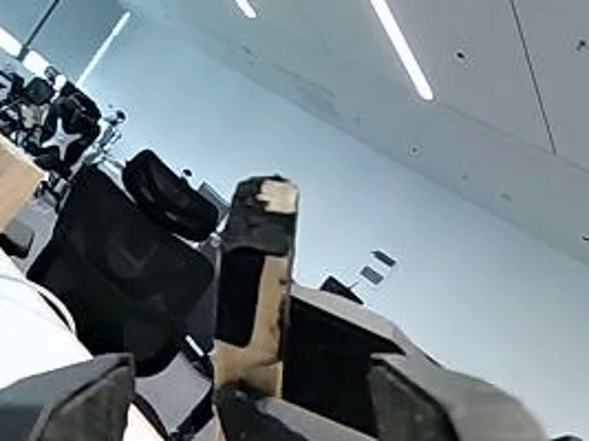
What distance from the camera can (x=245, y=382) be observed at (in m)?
0.127

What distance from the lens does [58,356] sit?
79.6cm

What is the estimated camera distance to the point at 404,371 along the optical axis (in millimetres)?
85

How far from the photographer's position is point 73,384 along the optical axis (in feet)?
0.261

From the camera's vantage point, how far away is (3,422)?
69 mm

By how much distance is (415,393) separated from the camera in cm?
7.9

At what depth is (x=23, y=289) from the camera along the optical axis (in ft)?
3.057
